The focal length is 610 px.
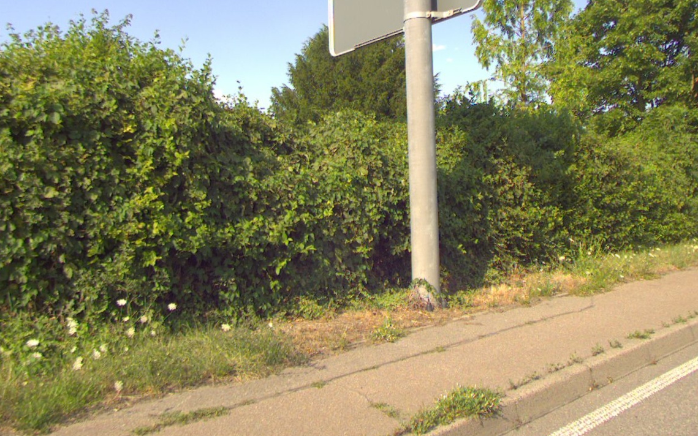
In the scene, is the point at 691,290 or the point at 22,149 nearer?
the point at 22,149

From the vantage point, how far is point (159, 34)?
5630 mm

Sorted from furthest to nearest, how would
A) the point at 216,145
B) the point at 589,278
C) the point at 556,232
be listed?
the point at 556,232 → the point at 589,278 → the point at 216,145

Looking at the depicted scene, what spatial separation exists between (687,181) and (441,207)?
798cm

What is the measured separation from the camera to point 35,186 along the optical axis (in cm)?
437

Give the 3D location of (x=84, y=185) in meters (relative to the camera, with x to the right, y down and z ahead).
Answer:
(-2.08, -0.25, 4.68)

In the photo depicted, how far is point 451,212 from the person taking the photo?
7446mm

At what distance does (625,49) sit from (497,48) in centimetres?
856

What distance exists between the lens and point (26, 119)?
4480 mm

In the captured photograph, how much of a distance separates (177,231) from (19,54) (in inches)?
88.5

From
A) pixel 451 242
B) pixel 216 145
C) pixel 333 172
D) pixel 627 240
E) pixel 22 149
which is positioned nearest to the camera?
pixel 22 149

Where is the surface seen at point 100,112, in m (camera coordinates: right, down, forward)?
(-1.99, -0.81, 4.74)

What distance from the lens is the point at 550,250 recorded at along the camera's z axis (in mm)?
8834

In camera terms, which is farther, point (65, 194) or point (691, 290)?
point (691, 290)

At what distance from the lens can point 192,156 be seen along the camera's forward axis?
5.20m

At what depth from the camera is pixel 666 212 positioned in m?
12.2

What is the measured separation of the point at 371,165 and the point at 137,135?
2758mm

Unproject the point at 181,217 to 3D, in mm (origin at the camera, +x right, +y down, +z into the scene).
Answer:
(-1436, -8, 5149)

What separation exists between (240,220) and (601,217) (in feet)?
22.2

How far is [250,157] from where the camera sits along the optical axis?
6045 millimetres

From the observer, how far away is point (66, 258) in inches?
183

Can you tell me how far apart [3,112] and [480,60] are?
1640 centimetres

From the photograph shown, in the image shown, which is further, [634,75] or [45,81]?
[634,75]
